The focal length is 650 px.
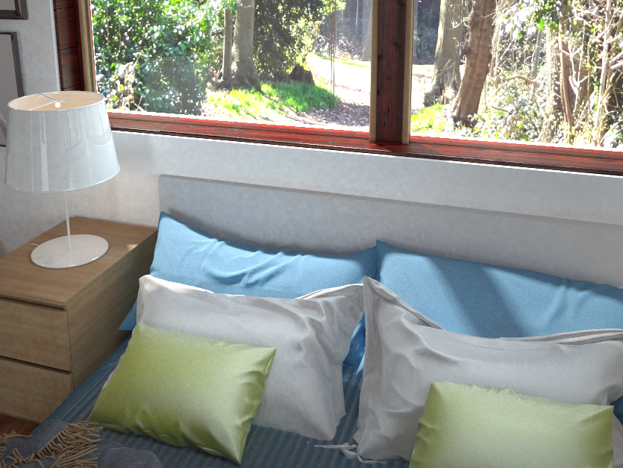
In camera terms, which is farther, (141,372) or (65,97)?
(65,97)

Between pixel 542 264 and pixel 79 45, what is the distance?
201cm

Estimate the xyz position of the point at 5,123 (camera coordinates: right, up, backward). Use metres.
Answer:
(-1.32, 0.47, -2.72)

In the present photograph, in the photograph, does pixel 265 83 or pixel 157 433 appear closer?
pixel 157 433

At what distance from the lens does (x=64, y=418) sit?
2.02 metres

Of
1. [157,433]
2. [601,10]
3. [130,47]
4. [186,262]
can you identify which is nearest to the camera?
[157,433]

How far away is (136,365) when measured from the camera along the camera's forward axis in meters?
1.97

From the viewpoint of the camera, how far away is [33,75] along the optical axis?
262cm

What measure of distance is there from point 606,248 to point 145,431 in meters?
1.51

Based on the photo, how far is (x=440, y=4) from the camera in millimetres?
2180

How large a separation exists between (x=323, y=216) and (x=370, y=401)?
72 centimetres

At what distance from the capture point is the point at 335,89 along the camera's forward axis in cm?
242

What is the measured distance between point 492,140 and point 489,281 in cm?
50

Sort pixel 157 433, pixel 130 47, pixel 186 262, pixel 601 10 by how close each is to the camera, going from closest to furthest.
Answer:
pixel 157 433 < pixel 601 10 < pixel 186 262 < pixel 130 47

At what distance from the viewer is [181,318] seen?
6.96ft

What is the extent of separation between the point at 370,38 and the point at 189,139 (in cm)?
81

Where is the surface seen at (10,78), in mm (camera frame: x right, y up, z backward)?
(-1264, 641, -2620)

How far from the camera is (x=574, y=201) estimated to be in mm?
2189

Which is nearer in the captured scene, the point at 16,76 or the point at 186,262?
the point at 186,262

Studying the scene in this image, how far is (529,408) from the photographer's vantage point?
1733mm

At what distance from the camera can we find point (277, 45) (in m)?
2.41

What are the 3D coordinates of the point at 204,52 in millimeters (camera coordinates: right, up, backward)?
(-430, 716, -2511)

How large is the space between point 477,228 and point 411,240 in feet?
0.77
